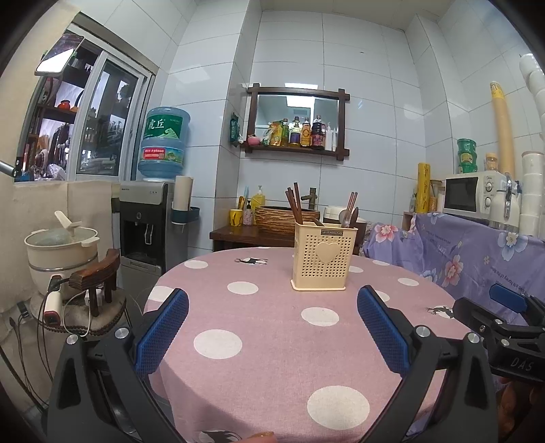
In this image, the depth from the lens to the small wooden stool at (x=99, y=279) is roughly 37 centimetres.
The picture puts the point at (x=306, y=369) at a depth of 22 centimetres.
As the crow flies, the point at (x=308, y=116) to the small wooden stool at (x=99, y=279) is 156 centimetres.
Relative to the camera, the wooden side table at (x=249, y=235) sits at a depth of 109 centimetres.
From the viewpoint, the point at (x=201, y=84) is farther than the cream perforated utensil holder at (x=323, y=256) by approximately 57 centimetres.
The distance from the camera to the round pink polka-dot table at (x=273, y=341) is 28 centimetres.
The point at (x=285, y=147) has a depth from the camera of 134 centimetres.
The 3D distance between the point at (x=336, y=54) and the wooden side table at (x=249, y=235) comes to 165 centimetres.
